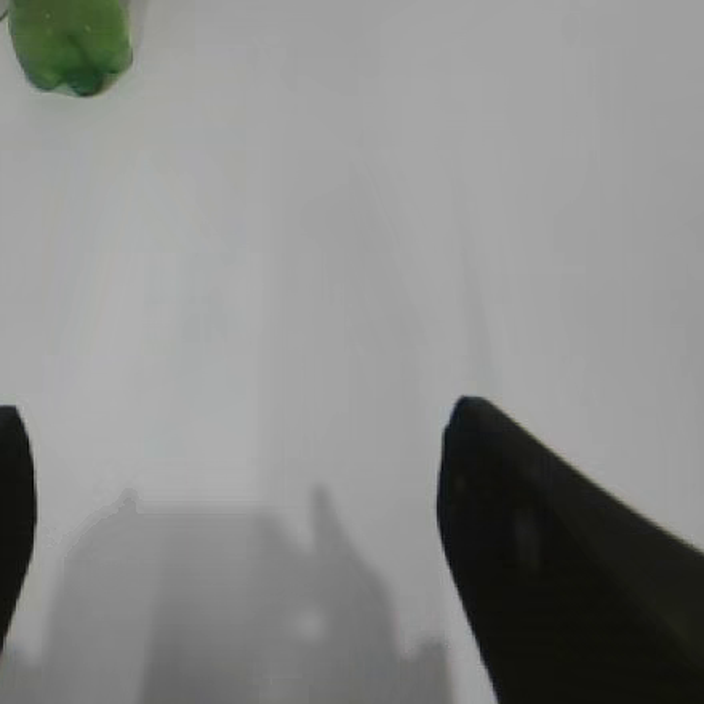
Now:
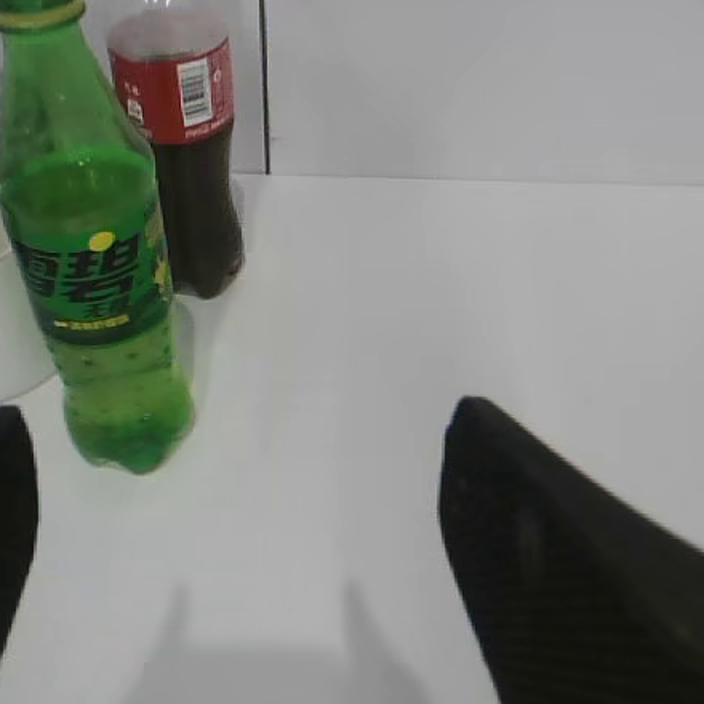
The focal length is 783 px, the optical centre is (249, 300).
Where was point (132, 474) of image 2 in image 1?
[73, 96]
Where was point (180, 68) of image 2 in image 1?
out of view
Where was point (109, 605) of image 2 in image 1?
[62, 185]
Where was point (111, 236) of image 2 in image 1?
out of view
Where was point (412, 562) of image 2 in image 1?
[318, 155]
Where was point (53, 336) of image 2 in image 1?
out of view
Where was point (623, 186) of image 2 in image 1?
out of view
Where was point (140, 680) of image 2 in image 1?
[92, 230]
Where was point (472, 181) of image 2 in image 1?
out of view
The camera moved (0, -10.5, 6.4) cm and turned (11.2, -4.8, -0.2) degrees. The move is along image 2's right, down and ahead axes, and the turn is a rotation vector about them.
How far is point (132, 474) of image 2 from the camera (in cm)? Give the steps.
Same point in image 1: (73, 96)
Lens distortion: small
With the camera's turn undone = (73, 96) rotated by (-11.2, 4.8, 0.2) degrees = (146, 255)
Shift in y = 255 − 474 = -219 px
Pixels from centre = 255 − 300 = -45 px
Depth = (focal length × move down − pixels from centre × move ahead) / shift = (783 × (-10.5) − (-45) × 6.4) / (-219) = (-8221.5 − (-288)) / (-219) = -7933.5 / (-219) = 36.2 cm
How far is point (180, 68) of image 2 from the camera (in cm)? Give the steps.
Same point in image 1: out of view, so can't triangulate
Estimated depth ≈ 36.8 cm
